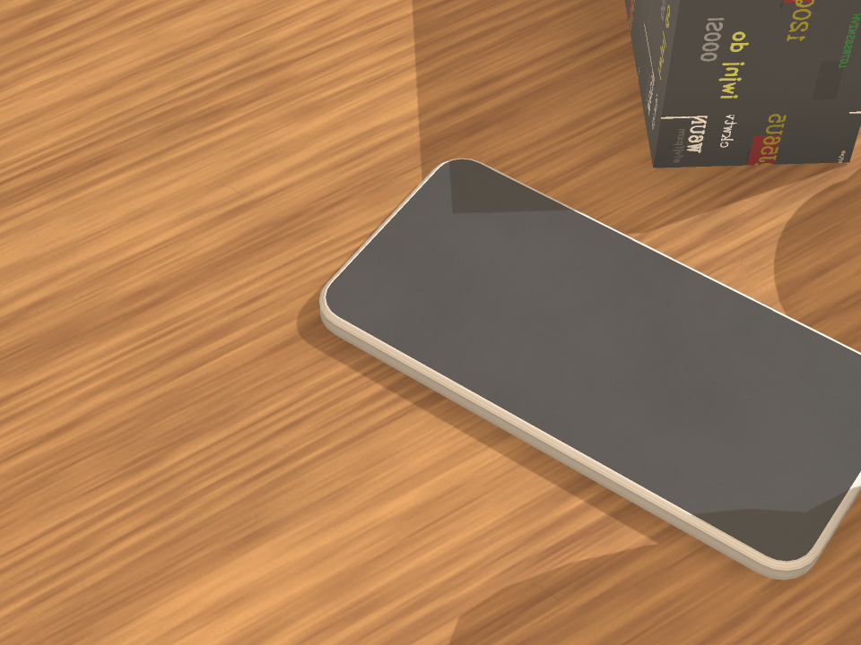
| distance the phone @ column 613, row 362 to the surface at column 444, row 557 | 3.0 inches. |
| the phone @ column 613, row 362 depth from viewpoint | 18.8 inches. |
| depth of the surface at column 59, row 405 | 18.8 inches. |
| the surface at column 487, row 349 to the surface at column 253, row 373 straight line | 2.7 inches. |
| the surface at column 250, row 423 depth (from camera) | 18.7 inches. |
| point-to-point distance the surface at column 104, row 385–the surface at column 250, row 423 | 1.7 inches. |
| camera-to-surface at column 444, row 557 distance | 17.7 inches. |
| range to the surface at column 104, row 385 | 19.0 inches. |
